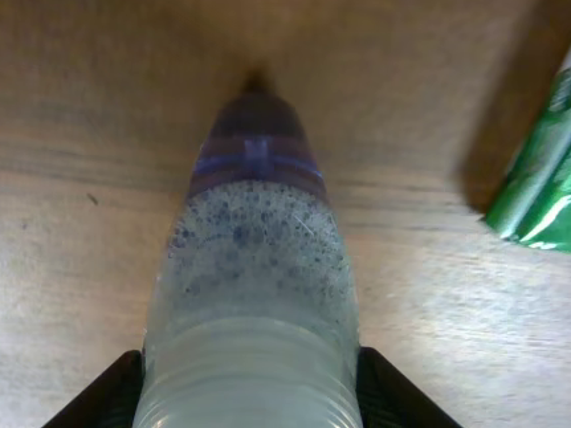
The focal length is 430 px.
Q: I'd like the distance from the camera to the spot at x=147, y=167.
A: Approximately 190 mm.
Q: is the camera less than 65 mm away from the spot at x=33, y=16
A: No.
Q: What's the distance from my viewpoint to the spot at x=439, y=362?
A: Approximately 256 mm.
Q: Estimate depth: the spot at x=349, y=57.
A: Approximately 176 mm.
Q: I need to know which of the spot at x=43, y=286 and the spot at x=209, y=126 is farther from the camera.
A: The spot at x=43, y=286.
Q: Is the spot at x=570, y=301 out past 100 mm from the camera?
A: Yes.
